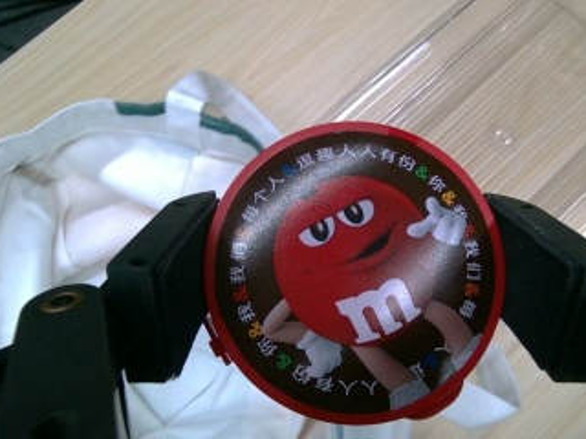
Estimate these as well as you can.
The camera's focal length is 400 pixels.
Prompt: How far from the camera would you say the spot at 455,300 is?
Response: 0.080m.

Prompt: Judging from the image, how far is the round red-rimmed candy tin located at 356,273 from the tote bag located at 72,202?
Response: 0.301m.

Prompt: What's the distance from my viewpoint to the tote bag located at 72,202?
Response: 0.319m.

